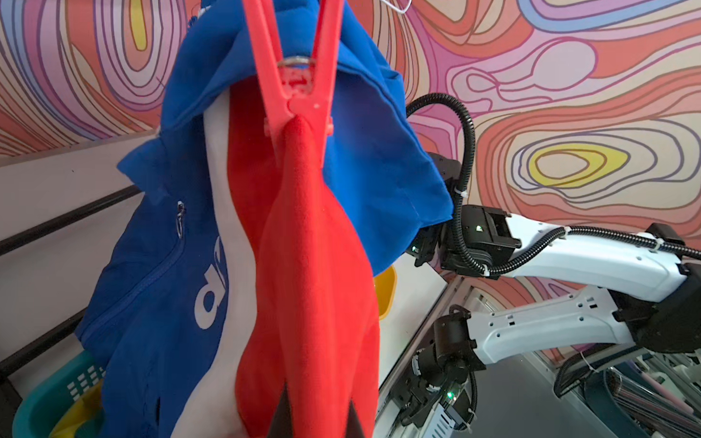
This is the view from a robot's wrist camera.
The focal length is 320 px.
Query: Between the spot at (669, 145) and the spot at (301, 363), which is further from where the shot was taken?
Result: spot at (669, 145)
Query: how far is the spot at (21, 66) from the spot at (556, 343) in real life
(Unit: cm)
Result: 93.9
Query: What's the camera's distance to the spot at (556, 343), in cm?
Result: 51.2
Query: I need to know which of the spot at (644, 70) and the spot at (21, 66) is farther from the camera.
Result: spot at (644, 70)
Query: Please report the distance between the lens and the spot at (60, 385). (Unit: cm)
Result: 31.2
